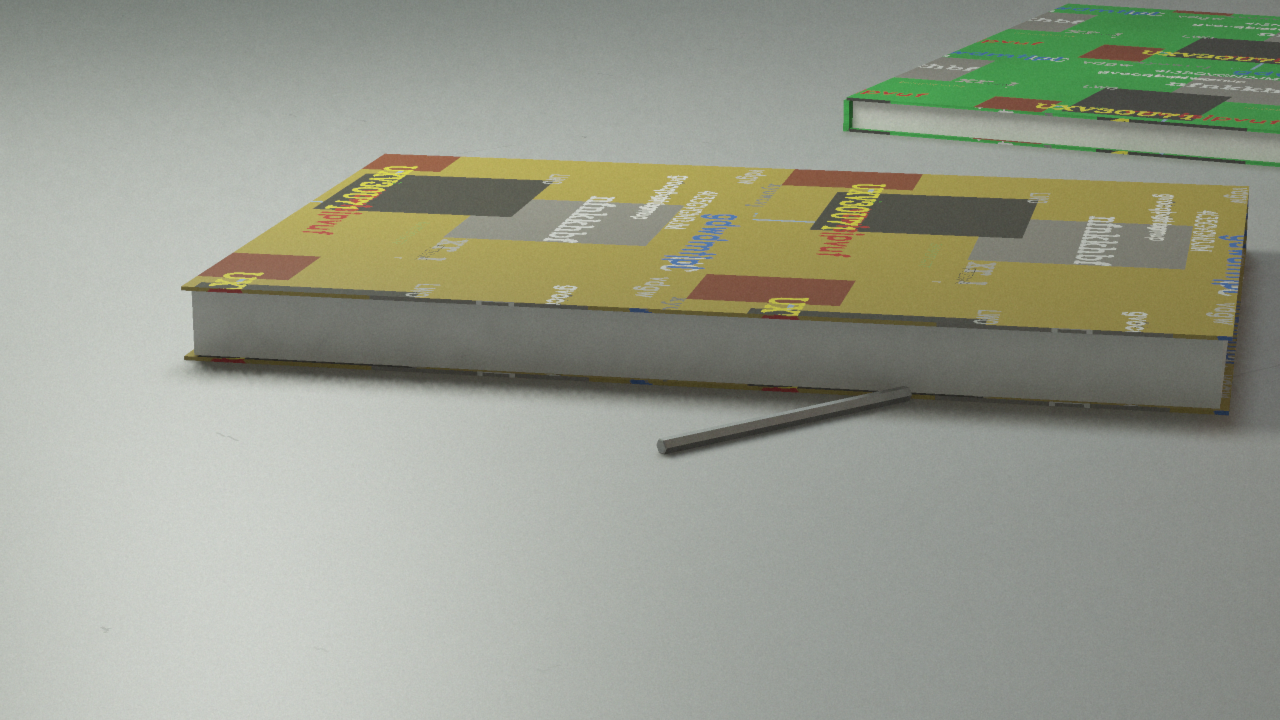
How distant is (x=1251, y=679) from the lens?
0.512 m

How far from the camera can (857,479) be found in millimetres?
622

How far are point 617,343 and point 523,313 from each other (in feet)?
0.075

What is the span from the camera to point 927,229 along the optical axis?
2.517ft

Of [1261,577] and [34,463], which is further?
[34,463]

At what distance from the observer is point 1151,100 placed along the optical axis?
0.981m

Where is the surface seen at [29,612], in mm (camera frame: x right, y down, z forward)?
(-109, 45, 547)

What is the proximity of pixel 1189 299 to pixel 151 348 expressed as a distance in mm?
244

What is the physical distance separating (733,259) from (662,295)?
0.132 feet

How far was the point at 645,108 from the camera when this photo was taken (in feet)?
3.395

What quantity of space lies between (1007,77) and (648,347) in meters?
0.366

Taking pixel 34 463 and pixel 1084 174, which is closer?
pixel 34 463

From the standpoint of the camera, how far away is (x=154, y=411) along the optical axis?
674 mm

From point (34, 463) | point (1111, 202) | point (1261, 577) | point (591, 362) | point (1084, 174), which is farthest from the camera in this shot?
point (1084, 174)

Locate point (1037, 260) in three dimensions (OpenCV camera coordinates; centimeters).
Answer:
(9.6, -2.4, 73.3)

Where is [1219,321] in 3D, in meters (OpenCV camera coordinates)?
(0.128, -0.009, 0.675)

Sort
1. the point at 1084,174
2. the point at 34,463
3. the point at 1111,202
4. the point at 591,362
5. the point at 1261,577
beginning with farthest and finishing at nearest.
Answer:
the point at 1084,174 → the point at 1111,202 → the point at 591,362 → the point at 34,463 → the point at 1261,577

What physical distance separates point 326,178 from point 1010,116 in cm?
21.9

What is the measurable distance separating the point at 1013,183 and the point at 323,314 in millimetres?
212

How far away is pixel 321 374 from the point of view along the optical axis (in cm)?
70.3

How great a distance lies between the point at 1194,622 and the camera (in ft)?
1.768

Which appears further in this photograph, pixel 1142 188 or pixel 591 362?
pixel 1142 188

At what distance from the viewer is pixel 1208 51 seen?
3.529 ft
